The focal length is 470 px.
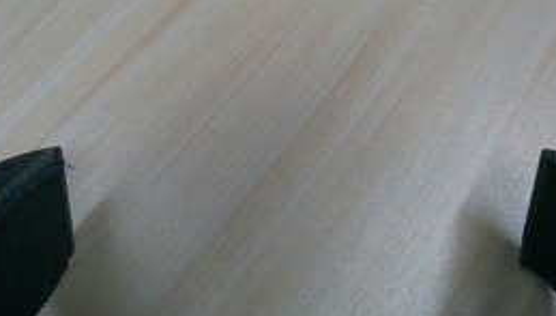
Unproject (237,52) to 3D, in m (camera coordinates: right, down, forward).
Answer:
(-0.011, -0.029, 0.126)

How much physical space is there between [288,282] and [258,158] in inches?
1.19

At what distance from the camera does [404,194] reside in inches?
4.45

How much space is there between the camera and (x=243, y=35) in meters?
0.13

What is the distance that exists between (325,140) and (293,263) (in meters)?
0.03

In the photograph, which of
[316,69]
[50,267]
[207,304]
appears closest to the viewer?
[50,267]

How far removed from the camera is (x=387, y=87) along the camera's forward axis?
0.12m

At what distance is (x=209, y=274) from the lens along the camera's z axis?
0.341 feet

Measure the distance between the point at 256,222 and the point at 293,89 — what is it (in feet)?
0.12

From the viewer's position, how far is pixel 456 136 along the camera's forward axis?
0.12 m

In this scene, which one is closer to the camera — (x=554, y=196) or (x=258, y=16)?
(x=554, y=196)

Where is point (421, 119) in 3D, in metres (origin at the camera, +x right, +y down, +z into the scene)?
(0.037, -0.010, 0.121)

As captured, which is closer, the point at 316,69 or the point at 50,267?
the point at 50,267

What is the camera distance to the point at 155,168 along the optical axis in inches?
4.42

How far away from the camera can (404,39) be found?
13.0cm

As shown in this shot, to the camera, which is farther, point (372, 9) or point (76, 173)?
point (372, 9)

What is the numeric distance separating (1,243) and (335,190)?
72mm

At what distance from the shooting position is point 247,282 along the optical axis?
0.10 m

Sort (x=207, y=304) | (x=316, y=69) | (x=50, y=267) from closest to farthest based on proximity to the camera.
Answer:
(x=50, y=267) < (x=207, y=304) < (x=316, y=69)

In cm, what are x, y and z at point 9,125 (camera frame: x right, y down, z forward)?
(-6.8, -0.8, 11.4)

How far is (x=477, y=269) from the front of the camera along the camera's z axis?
0.352 ft

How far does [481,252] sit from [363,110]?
0.141ft
